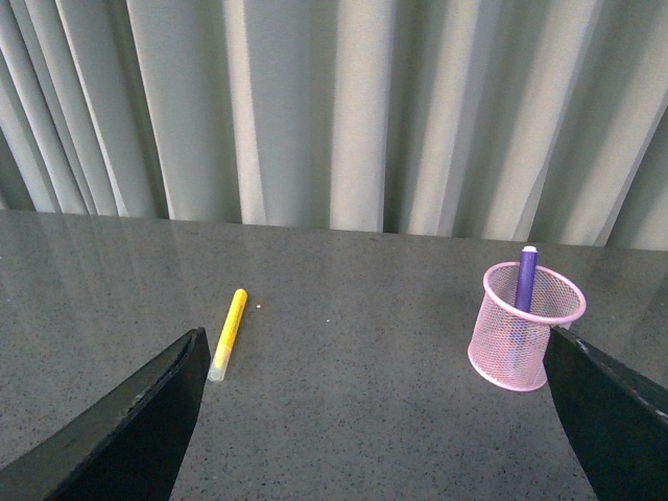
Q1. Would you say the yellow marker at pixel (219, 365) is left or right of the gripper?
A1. Left!

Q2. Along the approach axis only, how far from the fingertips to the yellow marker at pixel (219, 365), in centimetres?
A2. Around 22.3 cm to go.

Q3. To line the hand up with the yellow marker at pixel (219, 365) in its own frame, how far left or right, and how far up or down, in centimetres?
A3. Move the gripper 12.1 cm to the left and 22.7 cm down.

